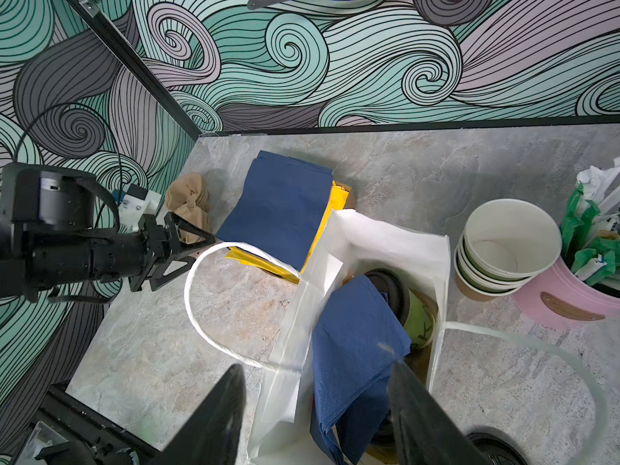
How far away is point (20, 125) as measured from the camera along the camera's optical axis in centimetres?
53.6

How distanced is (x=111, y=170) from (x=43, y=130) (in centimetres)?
14.6

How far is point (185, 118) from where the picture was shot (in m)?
0.853

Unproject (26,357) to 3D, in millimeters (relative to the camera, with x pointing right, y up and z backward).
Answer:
(-614, -254, -585)

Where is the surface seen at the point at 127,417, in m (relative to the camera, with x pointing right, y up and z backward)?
(-0.361, -0.344, -0.532)

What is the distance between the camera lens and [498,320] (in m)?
0.396

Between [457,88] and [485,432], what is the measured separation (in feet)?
1.881

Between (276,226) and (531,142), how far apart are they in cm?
52.5

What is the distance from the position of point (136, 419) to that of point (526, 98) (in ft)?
3.204

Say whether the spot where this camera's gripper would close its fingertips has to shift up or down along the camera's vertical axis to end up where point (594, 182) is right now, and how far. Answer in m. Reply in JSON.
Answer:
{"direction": "up", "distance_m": 0.094}

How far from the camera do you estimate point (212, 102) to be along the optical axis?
77.2 centimetres

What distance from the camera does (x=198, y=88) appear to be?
739 mm

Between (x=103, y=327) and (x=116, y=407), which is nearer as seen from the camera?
(x=116, y=407)

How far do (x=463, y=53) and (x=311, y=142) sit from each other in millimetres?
364

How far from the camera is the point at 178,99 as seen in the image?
80.3 cm

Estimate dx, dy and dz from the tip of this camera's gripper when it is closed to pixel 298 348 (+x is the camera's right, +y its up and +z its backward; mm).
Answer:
(-11, -54, -154)

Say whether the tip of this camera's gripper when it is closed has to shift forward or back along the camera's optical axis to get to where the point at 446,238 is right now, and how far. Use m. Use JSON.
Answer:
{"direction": "forward", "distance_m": 0.111}

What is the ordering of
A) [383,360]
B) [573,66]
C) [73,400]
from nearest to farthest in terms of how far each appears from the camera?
[383,360], [573,66], [73,400]

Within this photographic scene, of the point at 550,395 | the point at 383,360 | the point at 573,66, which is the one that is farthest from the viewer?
the point at 573,66

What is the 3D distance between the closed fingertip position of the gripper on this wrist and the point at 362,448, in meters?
0.188

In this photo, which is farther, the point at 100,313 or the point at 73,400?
the point at 100,313

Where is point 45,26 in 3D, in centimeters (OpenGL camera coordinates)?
(-54.7, 39.7, -54.8)

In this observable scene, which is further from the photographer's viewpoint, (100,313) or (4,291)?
(100,313)

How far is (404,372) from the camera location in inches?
3.14

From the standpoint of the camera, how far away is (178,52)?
658 millimetres

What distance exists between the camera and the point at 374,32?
0.498 meters

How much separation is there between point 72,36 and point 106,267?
58.4 cm
